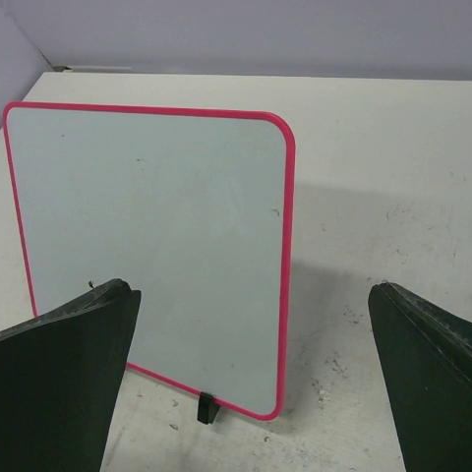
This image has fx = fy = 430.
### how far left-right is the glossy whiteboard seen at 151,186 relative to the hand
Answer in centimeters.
9.3 left

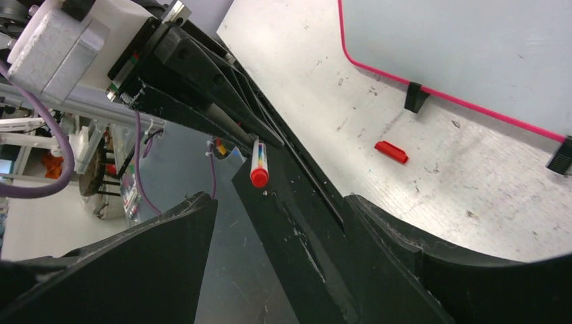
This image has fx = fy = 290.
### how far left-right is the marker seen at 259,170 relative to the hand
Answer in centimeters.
1.1 left

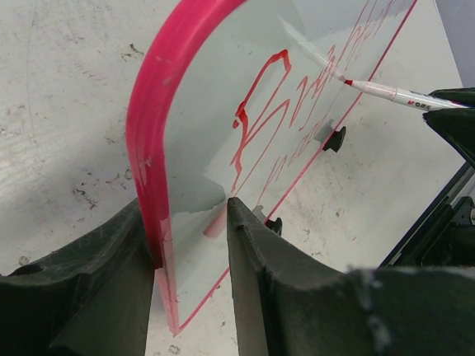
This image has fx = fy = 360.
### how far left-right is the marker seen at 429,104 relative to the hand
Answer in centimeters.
15.0 right

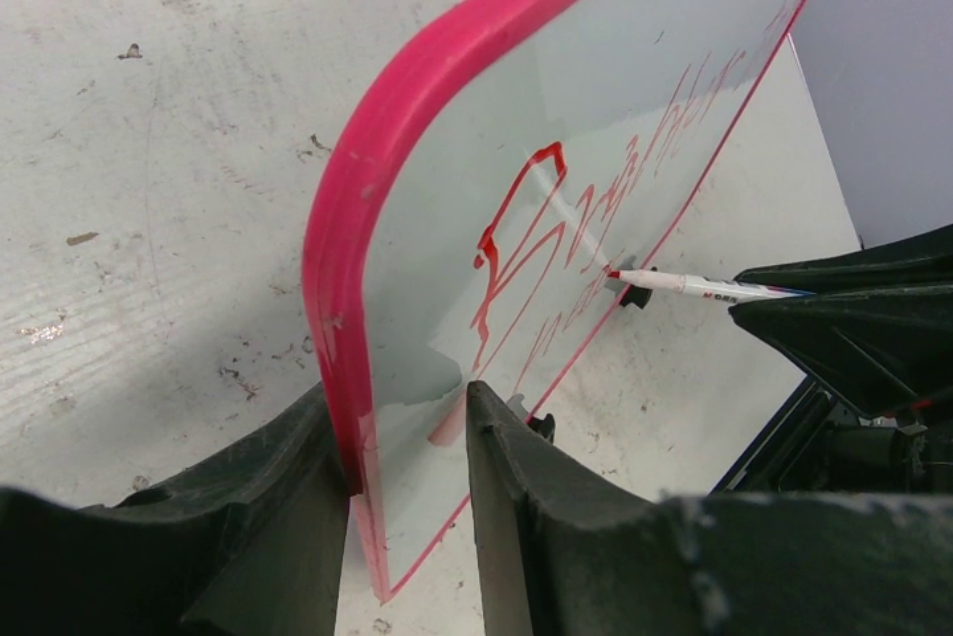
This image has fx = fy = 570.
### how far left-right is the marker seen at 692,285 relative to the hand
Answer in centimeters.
12.4 right

